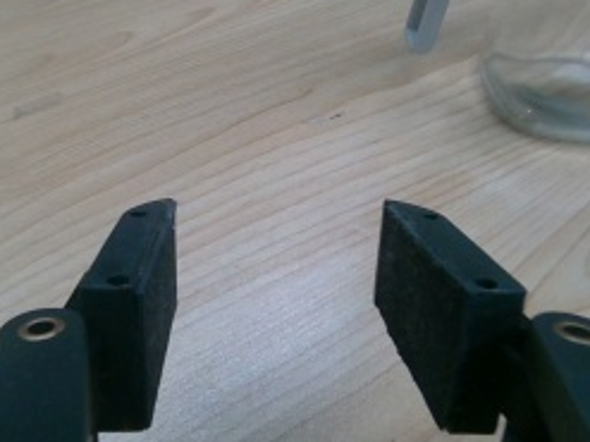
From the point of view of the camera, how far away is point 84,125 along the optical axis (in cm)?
20.9

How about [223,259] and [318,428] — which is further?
[223,259]

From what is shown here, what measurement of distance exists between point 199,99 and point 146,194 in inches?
2.41

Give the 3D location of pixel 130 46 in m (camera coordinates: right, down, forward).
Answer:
(-0.084, -0.088, 0.251)

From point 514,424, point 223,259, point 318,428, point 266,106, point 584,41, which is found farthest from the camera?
point 266,106

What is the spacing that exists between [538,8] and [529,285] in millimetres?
104

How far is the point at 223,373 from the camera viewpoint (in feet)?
0.469

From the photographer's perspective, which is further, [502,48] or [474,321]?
[502,48]

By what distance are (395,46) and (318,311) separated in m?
0.162

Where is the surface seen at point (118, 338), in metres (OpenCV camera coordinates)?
(-0.025, 0.017, 0.071)

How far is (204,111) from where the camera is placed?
22.0 centimetres

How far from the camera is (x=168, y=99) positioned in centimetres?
22.4

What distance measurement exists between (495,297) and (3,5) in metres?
0.307

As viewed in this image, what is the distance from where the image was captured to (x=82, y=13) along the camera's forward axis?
10.69 inches

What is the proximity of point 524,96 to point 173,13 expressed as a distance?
7.11 inches

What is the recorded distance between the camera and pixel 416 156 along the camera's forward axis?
210 millimetres

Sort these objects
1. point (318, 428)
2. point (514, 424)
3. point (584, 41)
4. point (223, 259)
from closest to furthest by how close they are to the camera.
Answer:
point (514, 424)
point (318, 428)
point (223, 259)
point (584, 41)

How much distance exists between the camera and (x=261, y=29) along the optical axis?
0.269m

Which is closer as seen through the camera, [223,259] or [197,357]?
[197,357]

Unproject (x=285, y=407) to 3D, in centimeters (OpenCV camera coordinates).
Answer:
(-0.3, 5.0, 13.8)

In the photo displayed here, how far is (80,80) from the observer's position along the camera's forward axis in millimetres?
230

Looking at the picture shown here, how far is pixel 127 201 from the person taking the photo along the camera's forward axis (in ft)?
0.597
